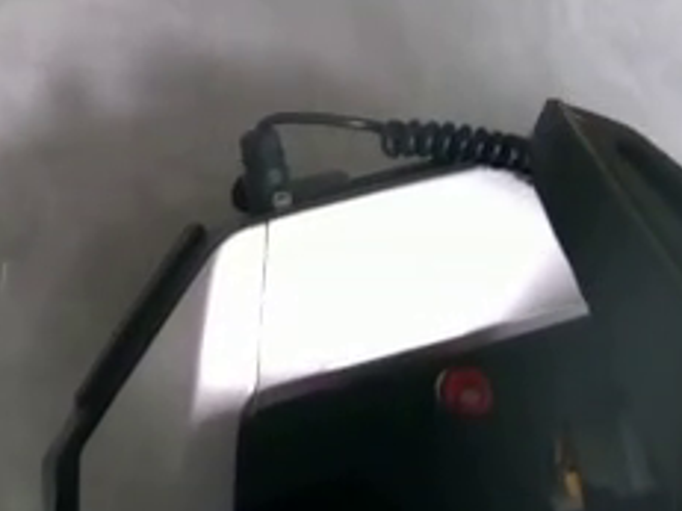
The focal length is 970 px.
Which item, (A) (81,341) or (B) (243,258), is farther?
(A) (81,341)

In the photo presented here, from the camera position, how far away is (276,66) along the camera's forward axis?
0.792 meters

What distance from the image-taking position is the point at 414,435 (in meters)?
0.577

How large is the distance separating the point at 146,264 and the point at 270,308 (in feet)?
0.808

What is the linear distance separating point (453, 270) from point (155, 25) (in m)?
0.331

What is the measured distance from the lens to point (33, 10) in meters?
0.715

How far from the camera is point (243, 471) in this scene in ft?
1.788

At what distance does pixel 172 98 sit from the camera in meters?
0.761

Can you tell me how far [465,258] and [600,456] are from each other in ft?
0.489

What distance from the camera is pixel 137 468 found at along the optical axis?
0.523 meters

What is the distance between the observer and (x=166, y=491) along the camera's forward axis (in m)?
0.523

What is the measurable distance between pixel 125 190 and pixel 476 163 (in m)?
0.302

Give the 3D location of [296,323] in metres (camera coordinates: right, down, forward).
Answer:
(-0.026, 0.037, 0.547)

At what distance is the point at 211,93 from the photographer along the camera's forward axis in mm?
773

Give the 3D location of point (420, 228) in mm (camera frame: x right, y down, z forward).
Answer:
(41, -15, 564)

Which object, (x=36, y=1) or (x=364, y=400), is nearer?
(x=364, y=400)

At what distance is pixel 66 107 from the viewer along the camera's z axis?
0.730 meters

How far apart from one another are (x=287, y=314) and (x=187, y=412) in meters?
0.077

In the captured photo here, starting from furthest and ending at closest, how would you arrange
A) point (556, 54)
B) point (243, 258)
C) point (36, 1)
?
1. point (556, 54)
2. point (36, 1)
3. point (243, 258)

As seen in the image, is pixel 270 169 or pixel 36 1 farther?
pixel 36 1

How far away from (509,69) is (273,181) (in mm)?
368

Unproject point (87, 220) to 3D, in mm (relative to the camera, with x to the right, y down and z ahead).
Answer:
(-198, -27, 742)

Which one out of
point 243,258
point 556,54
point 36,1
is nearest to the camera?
point 243,258
